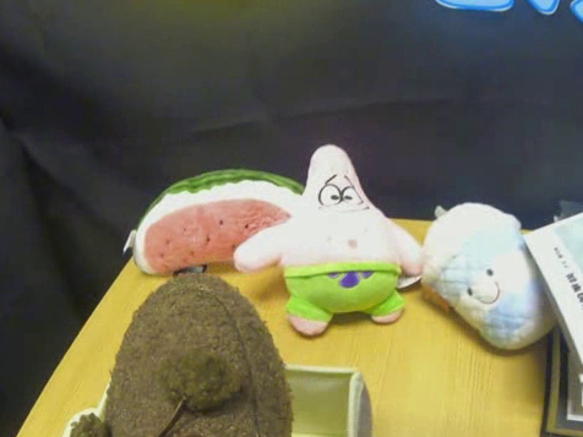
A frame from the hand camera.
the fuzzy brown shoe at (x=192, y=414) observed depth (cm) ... 10.2
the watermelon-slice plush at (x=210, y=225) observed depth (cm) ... 53.3
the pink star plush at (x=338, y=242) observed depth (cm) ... 42.4
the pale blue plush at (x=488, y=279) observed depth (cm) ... 36.7
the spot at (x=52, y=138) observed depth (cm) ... 77.6
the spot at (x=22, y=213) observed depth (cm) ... 82.6
